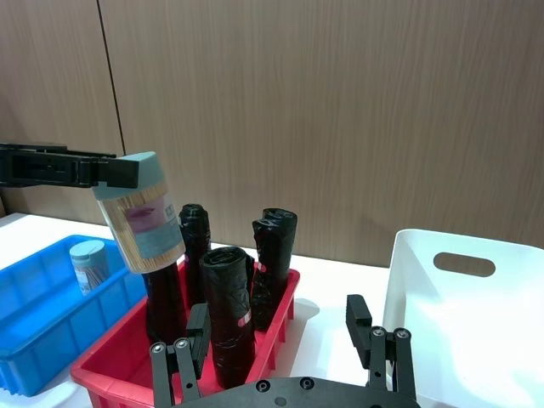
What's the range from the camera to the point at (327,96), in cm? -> 52.6
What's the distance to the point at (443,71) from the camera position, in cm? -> 46.3
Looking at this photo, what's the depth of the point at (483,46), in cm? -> 43.7
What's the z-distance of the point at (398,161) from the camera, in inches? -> 20.8
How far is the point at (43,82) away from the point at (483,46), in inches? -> 31.1
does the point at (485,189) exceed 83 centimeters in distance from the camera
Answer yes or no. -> no
